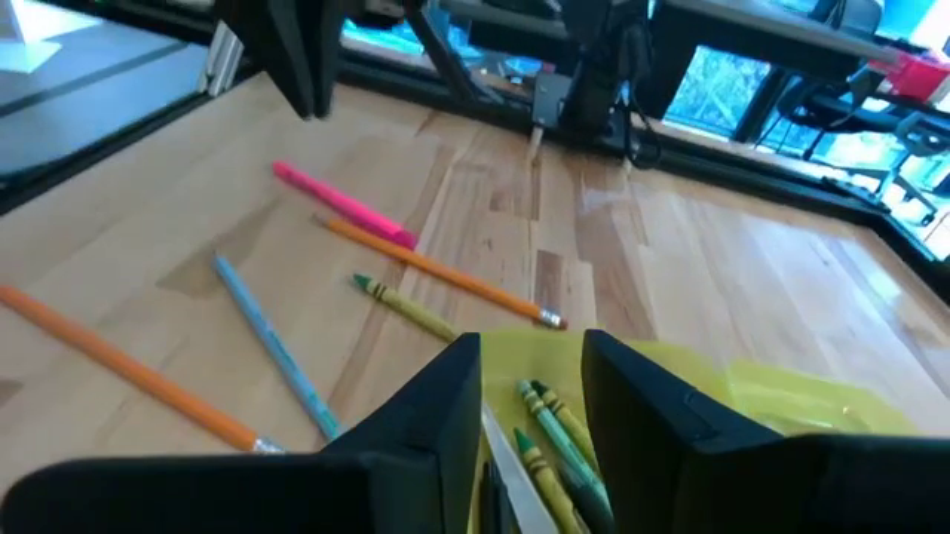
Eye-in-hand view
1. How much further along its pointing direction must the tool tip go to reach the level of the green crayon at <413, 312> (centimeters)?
16.9
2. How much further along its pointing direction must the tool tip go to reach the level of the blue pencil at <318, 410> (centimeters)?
9.3
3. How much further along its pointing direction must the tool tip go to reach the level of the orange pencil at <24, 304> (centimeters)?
11.7
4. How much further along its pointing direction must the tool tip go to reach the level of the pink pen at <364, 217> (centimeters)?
24.3
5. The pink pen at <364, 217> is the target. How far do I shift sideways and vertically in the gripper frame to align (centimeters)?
left: 9.7 and down: 3.1
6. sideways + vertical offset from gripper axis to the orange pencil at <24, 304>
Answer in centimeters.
left: 23.6 and down: 4.3
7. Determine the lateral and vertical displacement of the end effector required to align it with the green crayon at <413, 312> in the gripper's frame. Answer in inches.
left: 2.1 and down: 2.8
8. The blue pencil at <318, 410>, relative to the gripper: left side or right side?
left
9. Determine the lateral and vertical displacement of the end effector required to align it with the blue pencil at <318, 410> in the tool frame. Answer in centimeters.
left: 8.8 and down: 8.6
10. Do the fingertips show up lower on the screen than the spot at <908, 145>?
yes
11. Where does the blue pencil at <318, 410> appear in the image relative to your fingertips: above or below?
below
